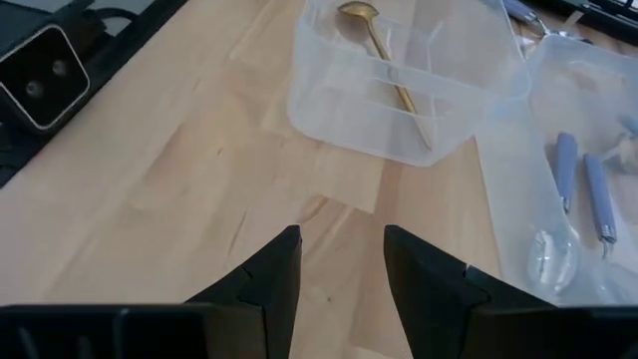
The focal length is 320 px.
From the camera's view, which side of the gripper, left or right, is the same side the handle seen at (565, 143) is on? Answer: right
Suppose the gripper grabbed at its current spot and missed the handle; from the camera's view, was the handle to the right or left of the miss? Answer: right
